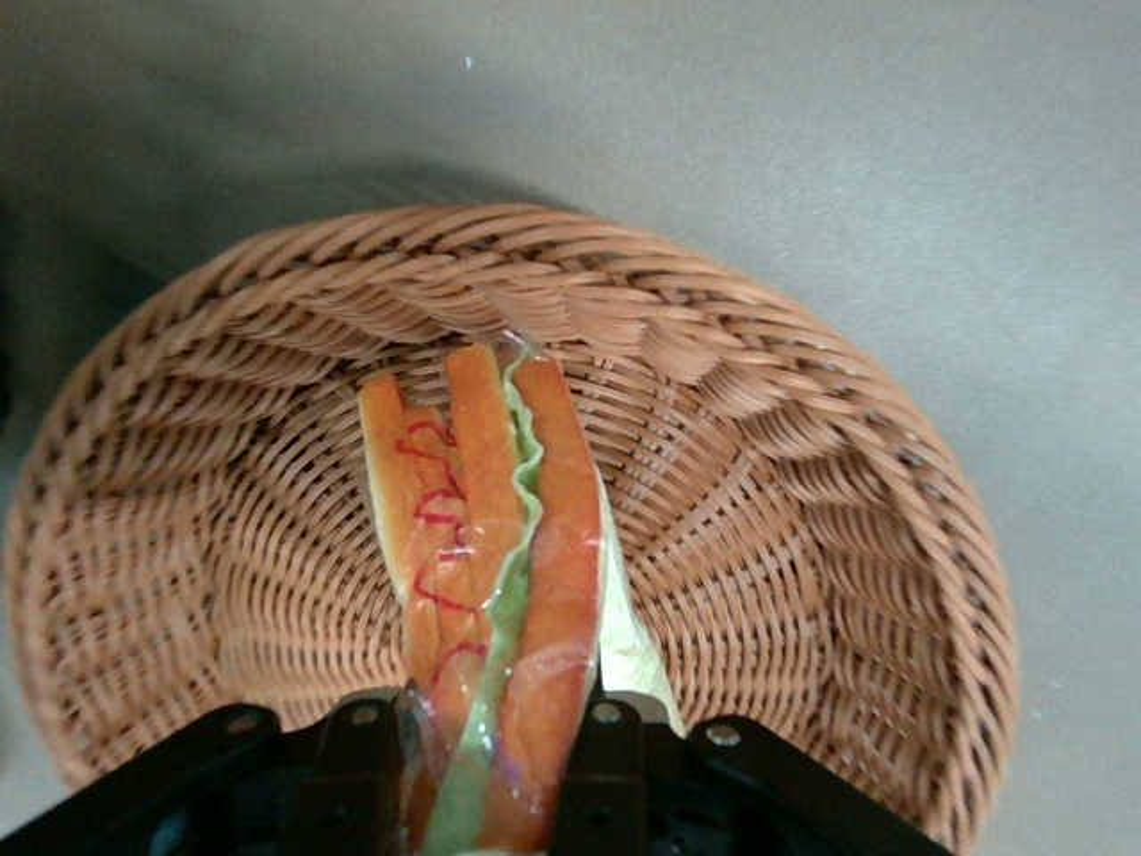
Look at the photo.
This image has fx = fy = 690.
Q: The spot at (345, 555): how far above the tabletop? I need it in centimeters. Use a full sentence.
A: Relative to the tabletop, the height of the spot at (345, 555) is 1.6 cm.
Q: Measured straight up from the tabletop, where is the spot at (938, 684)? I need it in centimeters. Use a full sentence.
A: Relative to the tabletop, the height of the spot at (938, 684) is 5.0 cm.
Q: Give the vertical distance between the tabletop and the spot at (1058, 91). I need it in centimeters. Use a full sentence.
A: Relative to the tabletop, the height of the spot at (1058, 91) is 0.0 cm.
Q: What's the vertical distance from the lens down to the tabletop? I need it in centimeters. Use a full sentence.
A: The camera is 21.3 cm above the tabletop.
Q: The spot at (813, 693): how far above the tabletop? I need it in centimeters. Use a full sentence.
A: The spot at (813, 693) is 1.7 cm above the tabletop.
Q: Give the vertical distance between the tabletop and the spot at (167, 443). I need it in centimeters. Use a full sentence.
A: Relative to the tabletop, the height of the spot at (167, 443) is 3.7 cm.
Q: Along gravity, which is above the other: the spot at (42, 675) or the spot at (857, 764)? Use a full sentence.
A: The one that's higher is the spot at (42, 675).
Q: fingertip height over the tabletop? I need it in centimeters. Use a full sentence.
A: The tool tip's height over the tabletop is 8.0 cm.
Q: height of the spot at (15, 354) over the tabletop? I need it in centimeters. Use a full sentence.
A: Measured up from the tabletop, the spot at (15, 354) is at 0.0 cm.
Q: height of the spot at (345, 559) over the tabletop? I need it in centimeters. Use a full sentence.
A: Measured up from the tabletop, the spot at (345, 559) is at 1.7 cm.
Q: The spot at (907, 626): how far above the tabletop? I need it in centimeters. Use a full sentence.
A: Measured up from the tabletop, the spot at (907, 626) is at 4.1 cm.
